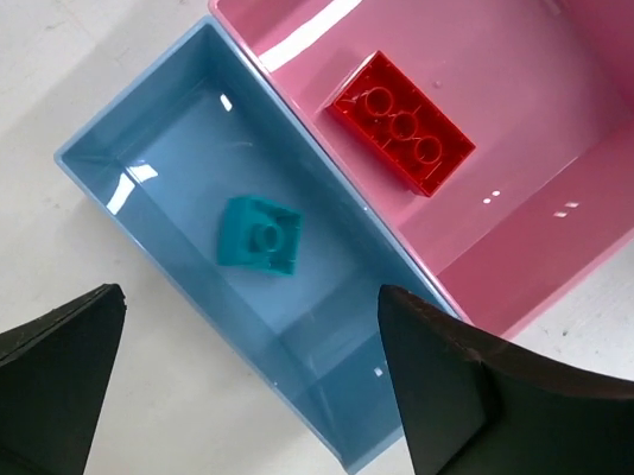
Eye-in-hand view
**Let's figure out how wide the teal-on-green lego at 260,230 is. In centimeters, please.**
4.1 centimeters

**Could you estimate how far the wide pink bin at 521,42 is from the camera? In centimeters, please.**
It's about 22.9 centimeters away.

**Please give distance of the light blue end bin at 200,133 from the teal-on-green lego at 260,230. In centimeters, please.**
Roughly 5.8 centimeters in a straight line.

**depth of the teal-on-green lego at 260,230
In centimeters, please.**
Around 21.7 centimeters.

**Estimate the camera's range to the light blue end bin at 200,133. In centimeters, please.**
Looks like 22.9 centimeters.

